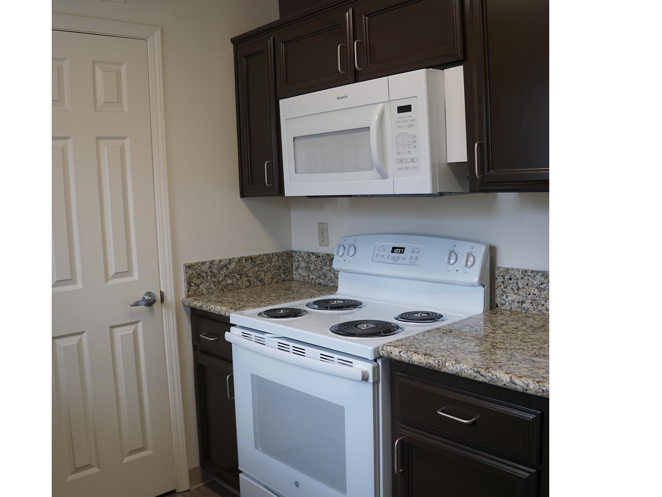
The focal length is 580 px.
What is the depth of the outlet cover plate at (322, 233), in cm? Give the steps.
Endpoints: (322, 222), (323, 246)
Actual size ~ 12.1 cm
Apparent size = sqrt((323 - 322)**2 + (246 - 222)**2) = 24 px
Distance from the camera = focal length * actual size / apparent size = 580 * 12.1 / 24 = 292.4 cm
